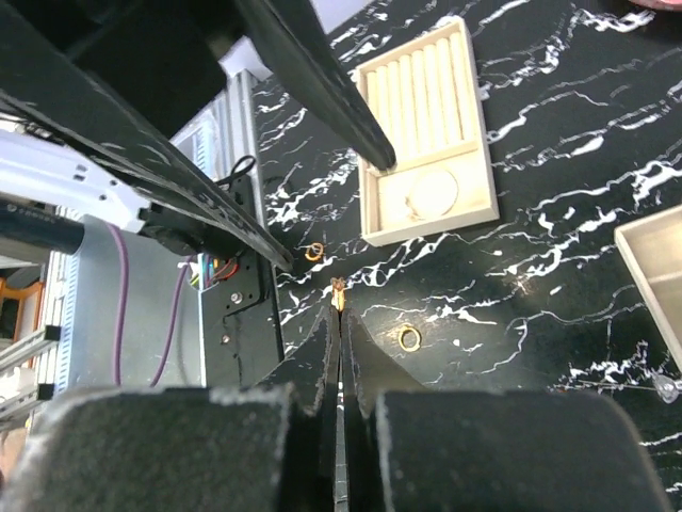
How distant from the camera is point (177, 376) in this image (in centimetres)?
56.5

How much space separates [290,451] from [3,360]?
40.32 inches

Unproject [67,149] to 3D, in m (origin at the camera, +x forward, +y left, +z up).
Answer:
(0.391, 0.263, 0.105)

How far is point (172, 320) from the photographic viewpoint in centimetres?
59.3

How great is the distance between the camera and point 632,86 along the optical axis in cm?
36.1

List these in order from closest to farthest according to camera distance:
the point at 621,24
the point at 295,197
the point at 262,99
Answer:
the point at 621,24 → the point at 295,197 → the point at 262,99

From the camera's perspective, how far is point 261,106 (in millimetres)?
637

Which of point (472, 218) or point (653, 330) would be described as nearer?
point (653, 330)

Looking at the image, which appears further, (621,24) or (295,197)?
(295,197)

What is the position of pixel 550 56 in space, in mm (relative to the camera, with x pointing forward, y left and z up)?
(410, -204, 203)

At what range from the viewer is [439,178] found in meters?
0.433

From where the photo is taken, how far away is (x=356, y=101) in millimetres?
130

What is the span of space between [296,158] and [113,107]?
1.512 ft

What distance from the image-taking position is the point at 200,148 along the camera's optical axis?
0.690 metres

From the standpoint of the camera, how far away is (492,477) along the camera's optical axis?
0.098 feet

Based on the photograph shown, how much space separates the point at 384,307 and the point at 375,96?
25.4 centimetres

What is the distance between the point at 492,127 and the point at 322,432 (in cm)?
43.2
